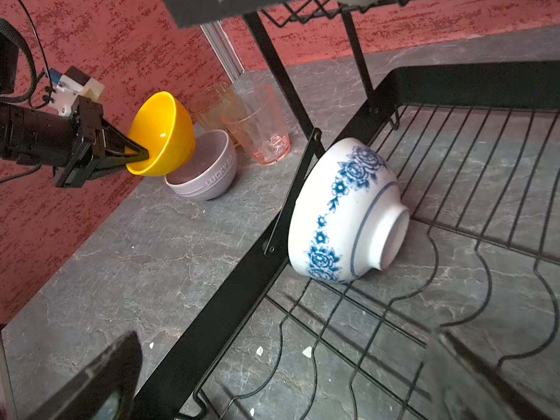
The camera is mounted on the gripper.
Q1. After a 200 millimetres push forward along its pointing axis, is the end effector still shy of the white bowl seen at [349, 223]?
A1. nope

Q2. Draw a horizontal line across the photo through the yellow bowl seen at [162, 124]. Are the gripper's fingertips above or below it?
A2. The gripper's fingertips appear below the yellow bowl seen at [162, 124] in the photo.

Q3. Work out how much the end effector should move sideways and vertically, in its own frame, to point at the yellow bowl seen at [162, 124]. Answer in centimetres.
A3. The in-plane displacement from the gripper axis to the yellow bowl seen at [162, 124] amounts to 16.8 centimetres to the left and 3.4 centimetres down.

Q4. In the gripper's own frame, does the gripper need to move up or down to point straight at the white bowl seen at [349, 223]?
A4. To aim directly at the white bowl seen at [349, 223], the end effector must shift, in its own frame, down.

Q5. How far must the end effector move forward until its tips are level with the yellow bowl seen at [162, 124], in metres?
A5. The yellow bowl seen at [162, 124] is 0.362 metres ahead.

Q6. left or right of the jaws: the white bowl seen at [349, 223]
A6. That's right.

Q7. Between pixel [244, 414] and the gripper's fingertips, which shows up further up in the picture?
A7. The gripper's fingertips are further up in the picture.

